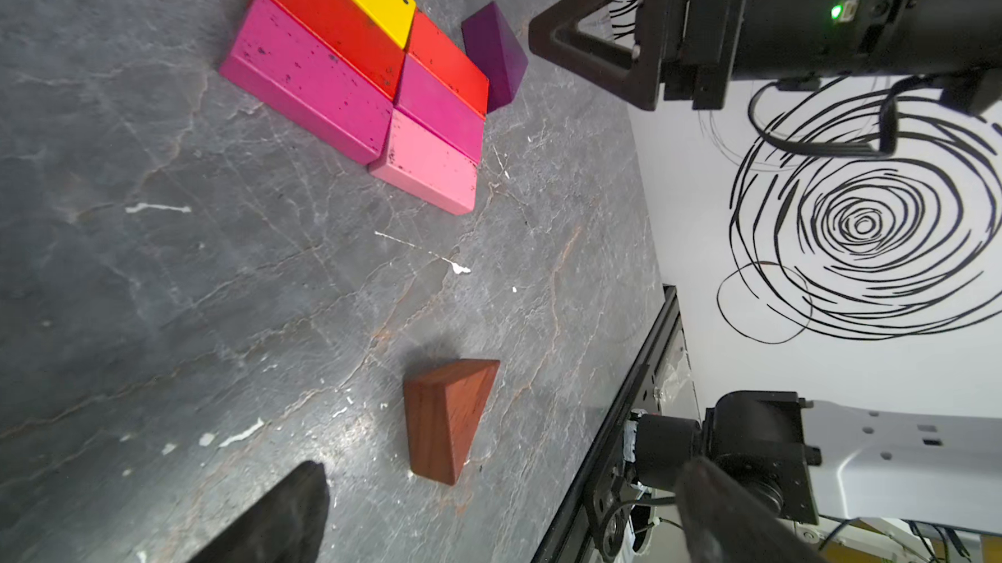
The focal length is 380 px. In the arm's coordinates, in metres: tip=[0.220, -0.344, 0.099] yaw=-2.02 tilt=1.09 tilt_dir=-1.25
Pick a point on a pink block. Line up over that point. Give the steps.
Pink block: pixel (281, 64)
Going straight down, the gripper lands at: (315, 430)
Offset right in the picture ≈ -0.032 m
Offset up in the picture ≈ 0.124 m
Picture right, in the arm's axes = (cos(yaw), sin(yaw)) = (cos(-2.02), sin(-2.02)) = (-0.434, -0.901)
Picture up, in the arm's axes = (-sin(yaw), cos(yaw)) = (0.901, -0.434)
Move = offset right × picture right + offset up × picture up = -0.032 × (-0.434, -0.901) + 0.124 × (0.901, -0.434) = (0.126, -0.025) m
New position = tip + move = (0.220, -0.344) + (0.126, -0.025) = (0.346, -0.369) m
Length of the move = √(0.126² + (-0.025)²) = 0.128 m
Lined up already (within 0.02 m)? 0.128 ≥ 0.02, so no
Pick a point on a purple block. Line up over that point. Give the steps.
Purple block: pixel (494, 50)
Going straight down, the gripper lands at: (315, 430)
Offset right in the picture ≈ 0.079 m
Offset up in the picture ≈ 0.197 m
Picture right, in the arm's axes = (cos(yaw), sin(yaw)) = (cos(-2.02), sin(-2.02)) = (-0.434, -0.901)
Picture up, in the arm's axes = (-sin(yaw), cos(yaw)) = (0.901, -0.434)
Move = offset right × picture right + offset up × picture up = 0.079 × (-0.434, -0.901) + 0.197 × (0.901, -0.434) = (0.143, -0.157) m
New position = tip + move = (0.220, -0.344) + (0.143, -0.157) = (0.363, -0.501) m
Length of the move = √(0.143² + (-0.157)²) = 0.212 m
Lined up already (within 0.02 m)? 0.212 ≥ 0.02, so no
